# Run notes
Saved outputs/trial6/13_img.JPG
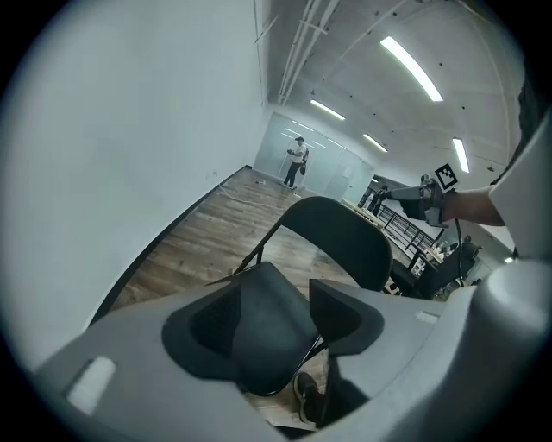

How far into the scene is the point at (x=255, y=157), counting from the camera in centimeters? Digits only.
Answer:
454
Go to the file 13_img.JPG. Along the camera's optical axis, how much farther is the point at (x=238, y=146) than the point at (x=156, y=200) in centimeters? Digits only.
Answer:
172
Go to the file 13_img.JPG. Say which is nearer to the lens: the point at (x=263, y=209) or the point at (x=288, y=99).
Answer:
point at (x=263, y=209)
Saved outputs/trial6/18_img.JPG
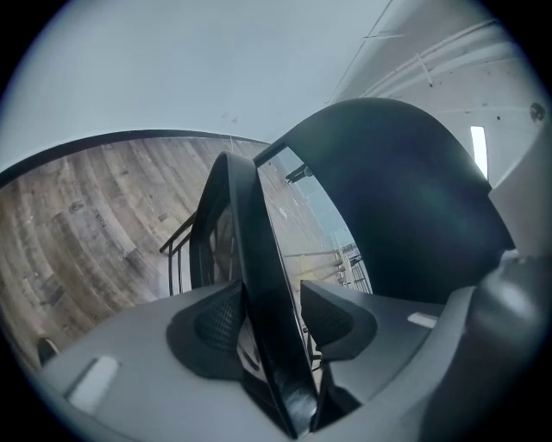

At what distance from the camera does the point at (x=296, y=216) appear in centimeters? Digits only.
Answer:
292
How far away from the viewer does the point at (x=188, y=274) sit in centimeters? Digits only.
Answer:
64
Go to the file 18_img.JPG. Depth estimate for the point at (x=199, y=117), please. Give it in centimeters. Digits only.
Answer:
88
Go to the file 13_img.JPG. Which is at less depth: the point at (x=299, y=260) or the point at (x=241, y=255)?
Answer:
point at (x=241, y=255)
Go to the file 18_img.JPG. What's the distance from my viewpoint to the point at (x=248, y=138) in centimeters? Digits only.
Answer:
223
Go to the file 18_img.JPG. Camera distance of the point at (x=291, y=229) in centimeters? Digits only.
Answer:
230
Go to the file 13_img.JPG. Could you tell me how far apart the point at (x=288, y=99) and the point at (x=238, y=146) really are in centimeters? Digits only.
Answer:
311
